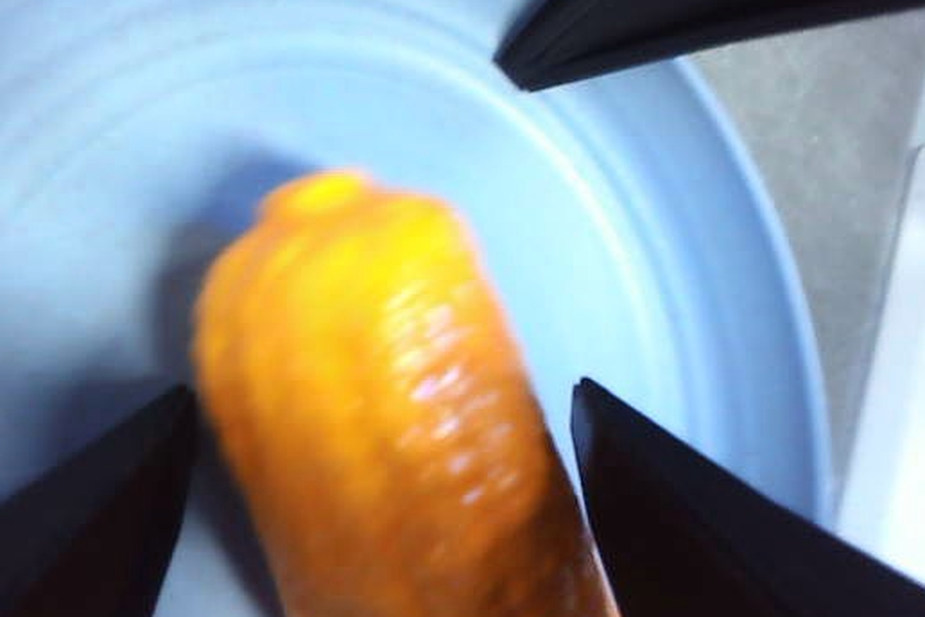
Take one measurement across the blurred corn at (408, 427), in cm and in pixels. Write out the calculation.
Physical span ≈ 4.2 cm
Endpoints: (241, 490), (529, 383)
Span in the image = √((529 - 241)² + (490 - 383)²) = 307 px
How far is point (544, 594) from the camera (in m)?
0.100
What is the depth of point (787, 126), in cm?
35.0
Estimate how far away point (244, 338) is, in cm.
10.6
